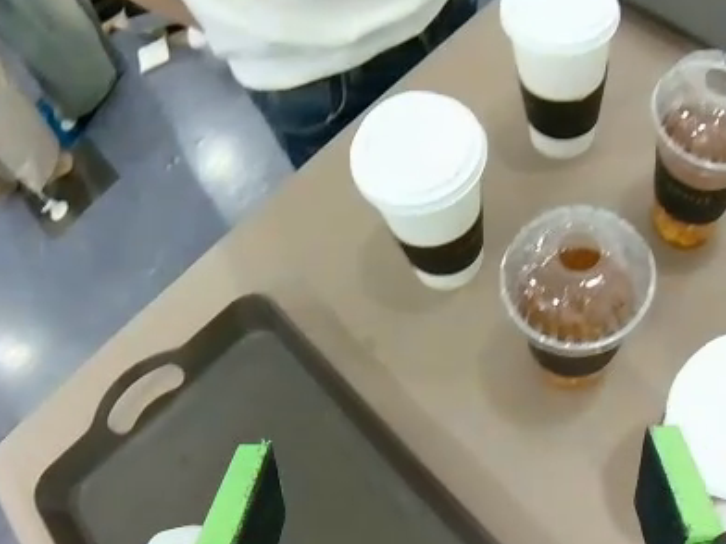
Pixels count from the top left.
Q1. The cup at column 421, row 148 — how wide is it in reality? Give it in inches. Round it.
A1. It measures about 3 in.

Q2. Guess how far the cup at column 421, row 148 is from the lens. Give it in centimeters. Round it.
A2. Its depth is about 43 cm.

